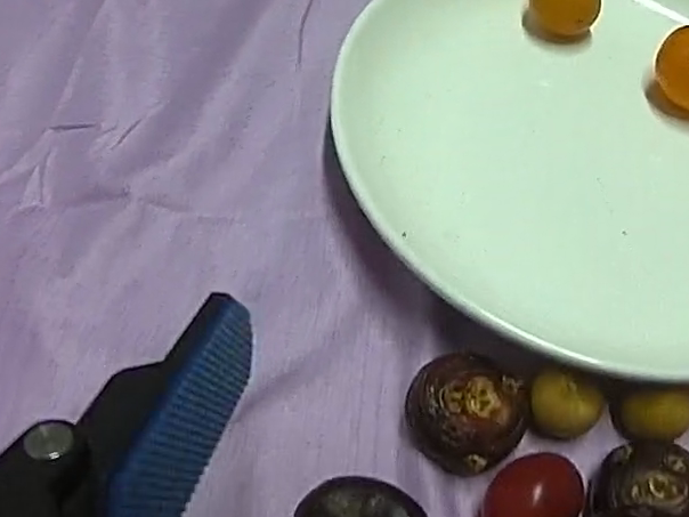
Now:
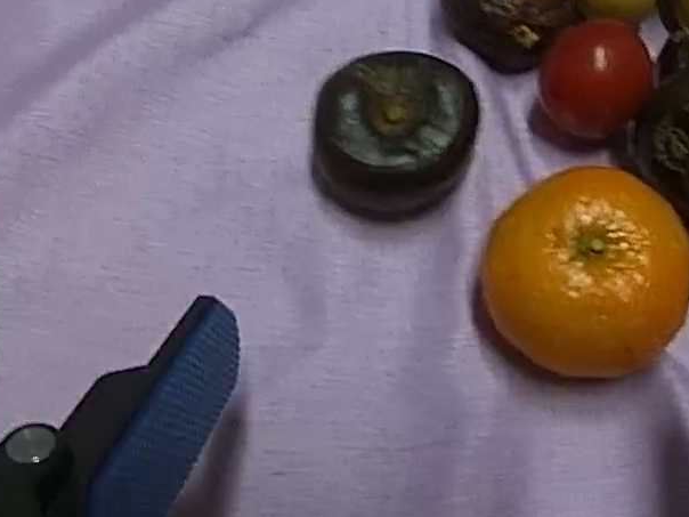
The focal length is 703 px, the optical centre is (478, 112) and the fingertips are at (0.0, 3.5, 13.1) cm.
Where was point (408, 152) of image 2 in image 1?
out of view
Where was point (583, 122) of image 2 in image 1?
out of view
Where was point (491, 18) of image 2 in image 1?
[447, 446]
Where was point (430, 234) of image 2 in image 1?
out of view
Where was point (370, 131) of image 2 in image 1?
out of view
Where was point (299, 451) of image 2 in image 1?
out of view
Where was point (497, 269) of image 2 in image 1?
out of view
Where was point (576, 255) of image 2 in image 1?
out of view
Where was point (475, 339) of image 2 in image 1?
out of view
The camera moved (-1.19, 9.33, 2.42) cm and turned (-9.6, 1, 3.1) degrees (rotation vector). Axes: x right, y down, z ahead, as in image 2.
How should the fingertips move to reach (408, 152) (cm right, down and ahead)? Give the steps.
Same point in image 1: out of view, so can't triangulate
Depth ≈ 15.7 cm
Right of the camera = (x - centre x) * depth / focal length = (408 - 478) * 15.7 / 703 = -1.6 cm
Down from the camera = (y - centre y) * depth / focal length = (152 - 112) * 15.7 / 703 = 0.9 cm
From the fingertips = (right, down, depth) - fingertips = (-1.6, 0.9, 15.7) - (0.0, 3.5, 13.1) = (-1.6, -2.6, 2.6) cm
Would the fingertips close on that exact spot? no
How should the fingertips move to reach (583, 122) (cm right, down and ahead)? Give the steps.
Same point in image 1: out of view, so can't triangulate
Depth ≈ 17.4 cm
Right of the camera = (x - centre x) * depth / focal length = (583 - 478) * 17.4 / 703 = 2.6 cm
Down from the camera = (y - centre y) * depth / focal length = (122 - 112) * 17.4 / 703 = 0.2 cm
From the fingertips = (right, down, depth) - fingertips = (2.6, 0.2, 17.4) - (0.0, 3.5, 13.1) = (2.6, -3.3, 4.3) cm
Would the fingertips close on that exact spot? no
